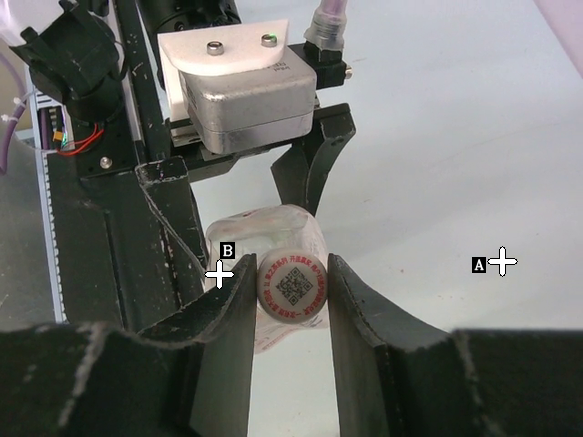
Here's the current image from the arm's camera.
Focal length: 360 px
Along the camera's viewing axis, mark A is 486 millimeters out.
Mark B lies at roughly 200 millimeters from the camera.
